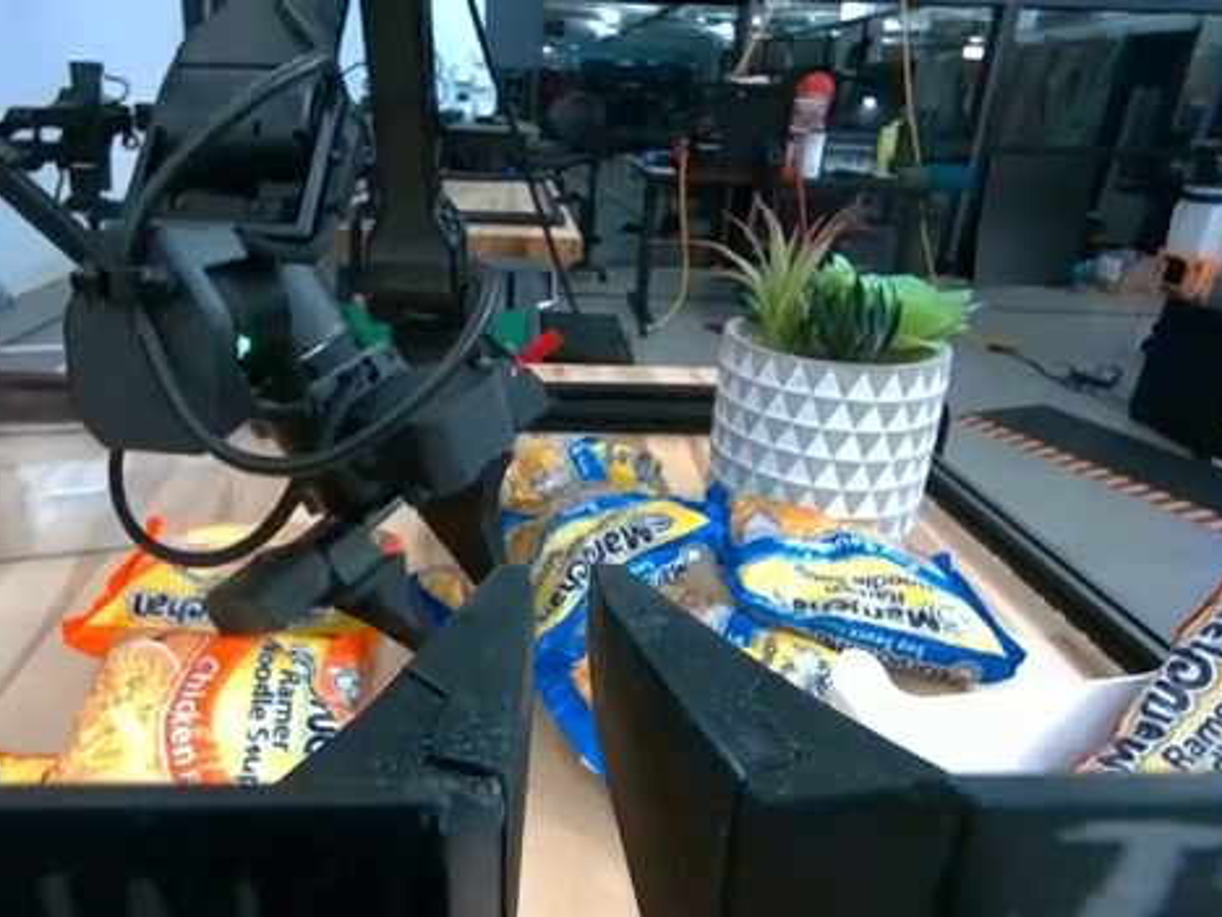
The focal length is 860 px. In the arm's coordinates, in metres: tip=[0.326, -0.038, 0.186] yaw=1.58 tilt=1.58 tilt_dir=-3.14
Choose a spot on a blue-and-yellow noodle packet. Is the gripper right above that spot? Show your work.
Blue-and-yellow noodle packet: pixel (823, 576)
Going straight down, the gripper lands: below the picture
Gap right in the picture ≈ 0.165 m
Gap up in the picture ≈ 0.290 m
Picture right, in the arm's axes = (cos(yaw), sin(yaw)) = (cos(1.58), sin(1.58)) = (-0.009, 1.000)
Picture up, in the arm's axes = (-sin(yaw), cos(yaw)) = (-1.000, -0.009)
Move = gap right * picture right + gap up * picture up = 0.165 * (-0.009, 1.000) + 0.290 * (-1.000, -0.009) = (-0.291, 0.162) m
New position = tip + move = (0.326, -0.038) + (-0.291, 0.162) = (0.035, 0.124) m
Length of the move = sqrt((-0.291)^2 + 0.162^2) = 0.333 m
Lined up (within 0.02 m)? 0.333 >= 0.02, so no
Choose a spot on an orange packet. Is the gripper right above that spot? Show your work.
Orange packet: pixel (215, 706)
Going straight down, the gripper lands: below the picture
Gap right in the picture ≈ -0.105 m
Gap up in the picture ≈ 0.170 m
Picture right, in the arm's axes = (cos(yaw), sin(yaw)) = (cos(1.58), sin(1.58)) = (-0.009, 1.000)
Picture up, in the arm's axes = (-sin(yaw), cos(yaw)) = (-1.000, -0.009)
Move = gap right * picture right + gap up * picture up = -0.105 * (-0.009, 1.000) + 0.170 * (-1.000, -0.009) = (-0.169, -0.107) m
New position = tip + move = (0.326, -0.038) + (-0.169, -0.107) = (0.157, -0.145) m
Length of the move = sqrt((-0.169)^2 + (-0.107)^2) = 0.200 m
Lined up (within 0.02 m)? 0.200 >= 0.02, so no
